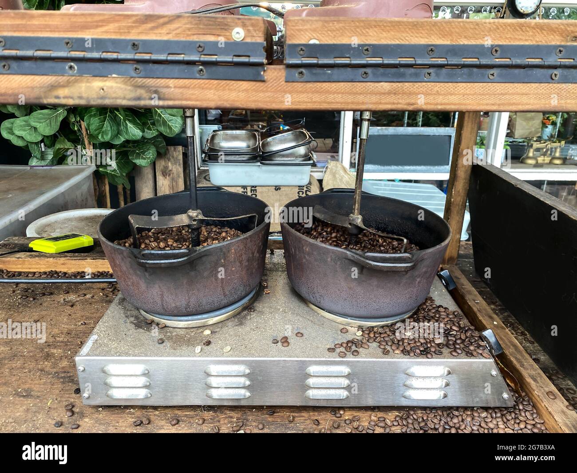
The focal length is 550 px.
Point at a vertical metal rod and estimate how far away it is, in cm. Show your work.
Location: (361, 160)
Edge pixels: (355, 214), (366, 111)
Apparent size = √((366 - 355)² + (214 - 111)²) = 104 px
True size ≈ 16.8 cm
Depth = focal length · true size / apparent size = 550 · 16.8 / 104 = 88.8 cm
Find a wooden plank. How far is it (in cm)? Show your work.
Location: (459, 180)
Edge pixels: (449, 264), (469, 111)
Apparent size = √((469 - 449)² + (264 - 111)²) = 154 px
True size ≈ 33.3 cm
Depth = focal length · true size / apparent size = 550 · 33.3 / 154 = 118.9 cm
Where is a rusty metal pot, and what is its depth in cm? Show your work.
Location: (191, 264)
Edge pixels: (112, 268), (265, 245)
Apparent size = √((265 - 112)² + (268 - 245)²) = 155 px
True size ≈ 25.0 cm
Depth = focal length · true size / apparent size = 550 · 25.0 / 155 = 88.7 cm
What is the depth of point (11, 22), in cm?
64.8
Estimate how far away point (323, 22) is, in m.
0.653
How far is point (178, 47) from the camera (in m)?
0.656
